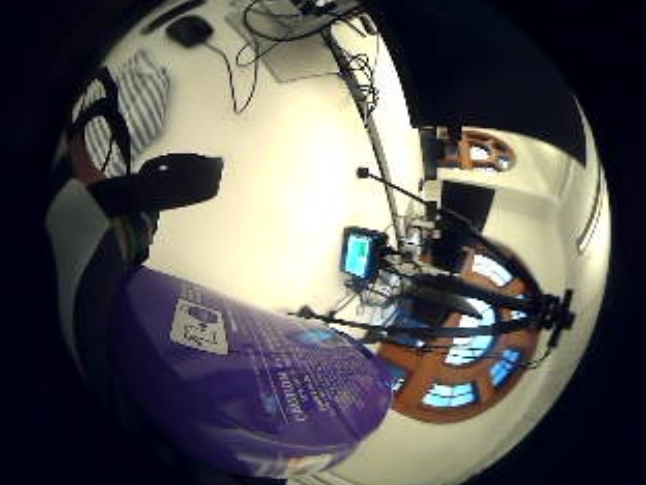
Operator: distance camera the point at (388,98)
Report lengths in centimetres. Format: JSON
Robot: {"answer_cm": 48.0}
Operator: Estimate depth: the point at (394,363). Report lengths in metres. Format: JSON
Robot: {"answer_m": 1.508}
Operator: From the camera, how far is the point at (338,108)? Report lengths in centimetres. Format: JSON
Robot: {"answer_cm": 31.8}
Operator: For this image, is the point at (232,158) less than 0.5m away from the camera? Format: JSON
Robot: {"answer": true}
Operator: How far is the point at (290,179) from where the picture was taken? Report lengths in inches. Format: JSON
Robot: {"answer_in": 11.0}
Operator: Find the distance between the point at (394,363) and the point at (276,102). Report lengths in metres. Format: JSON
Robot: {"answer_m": 2.384}
